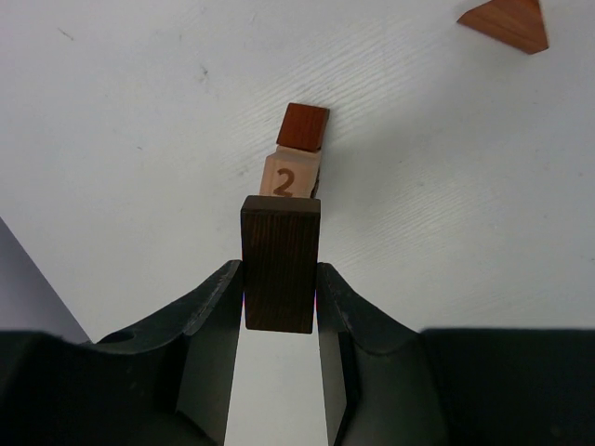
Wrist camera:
1. If the photo were a map with north at the top, would the reddish cube seen at 304,126 be south of the dark brown block seen at 280,265?
no
2. In the OpenGL convention, where the camera looks down the negative z axis, which object has the more negative z value, the dark brown block seen at 280,265 or the reddish cube seen at 304,126?
the reddish cube
3. If a detector's box for the reddish cube seen at 304,126 landed squarely on the wedge, is the box displaced to the right or left of where it belongs?
right
4. In the camera's image, would moving the reddish cube seen at 304,126 straight to the left head it toward the wedge?
no
5. A scan reads the image's pixels row by row starting from the top. Which does it reach first, the dark brown block seen at 280,265 or the wedge?
the wedge
6. Stretching a string straight from the camera to each, which of the dark brown block seen at 280,265 or the pale cube seen at 284,177 needs more string?
the pale cube
